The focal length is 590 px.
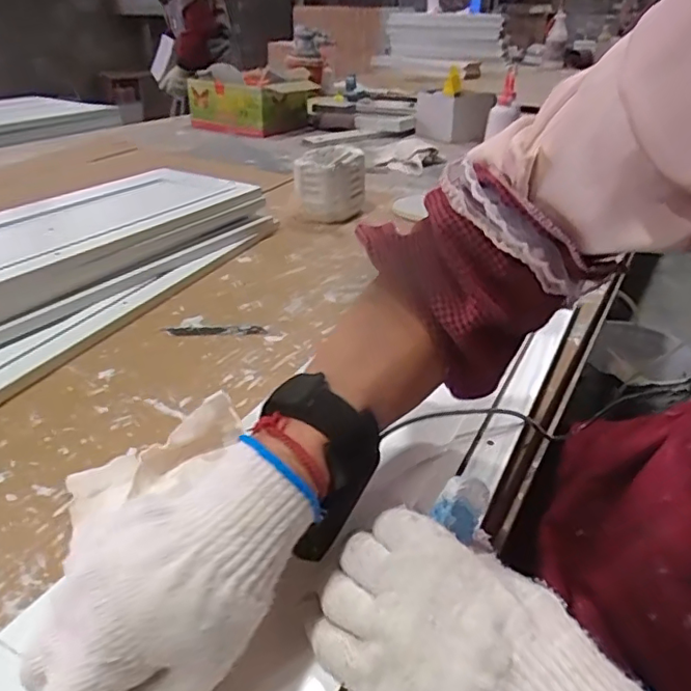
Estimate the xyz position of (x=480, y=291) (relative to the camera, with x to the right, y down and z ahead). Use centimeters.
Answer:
(6.4, -2.6, 27.9)

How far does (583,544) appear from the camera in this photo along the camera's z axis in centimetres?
42.5

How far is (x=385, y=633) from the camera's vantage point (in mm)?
247

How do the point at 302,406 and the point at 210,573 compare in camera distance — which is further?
the point at 302,406

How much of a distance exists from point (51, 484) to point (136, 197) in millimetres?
490

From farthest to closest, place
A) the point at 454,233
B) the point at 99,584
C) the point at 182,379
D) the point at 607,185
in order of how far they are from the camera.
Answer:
the point at 182,379 > the point at 454,233 > the point at 607,185 > the point at 99,584

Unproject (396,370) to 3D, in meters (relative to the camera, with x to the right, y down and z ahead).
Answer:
(0.025, 0.012, 0.291)

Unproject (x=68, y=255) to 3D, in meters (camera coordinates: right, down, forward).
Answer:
(-0.262, -0.085, 0.563)

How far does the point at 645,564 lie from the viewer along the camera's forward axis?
34.6cm

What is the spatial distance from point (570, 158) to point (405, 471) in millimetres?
219

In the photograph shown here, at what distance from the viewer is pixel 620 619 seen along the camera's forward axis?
13.96 inches

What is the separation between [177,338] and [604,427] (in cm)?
39.1

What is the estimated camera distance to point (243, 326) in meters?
0.568

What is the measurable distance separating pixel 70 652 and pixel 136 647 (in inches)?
0.99

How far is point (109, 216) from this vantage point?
0.743 metres

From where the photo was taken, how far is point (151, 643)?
8.33 inches

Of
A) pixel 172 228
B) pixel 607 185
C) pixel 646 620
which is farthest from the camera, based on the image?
pixel 172 228

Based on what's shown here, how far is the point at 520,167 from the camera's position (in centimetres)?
27.2

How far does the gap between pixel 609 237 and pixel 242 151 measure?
3.647ft

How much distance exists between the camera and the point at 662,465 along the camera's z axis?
38.4 centimetres

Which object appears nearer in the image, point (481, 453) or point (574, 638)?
point (574, 638)

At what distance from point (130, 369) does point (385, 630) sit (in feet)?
1.087

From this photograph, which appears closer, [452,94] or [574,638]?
[574,638]
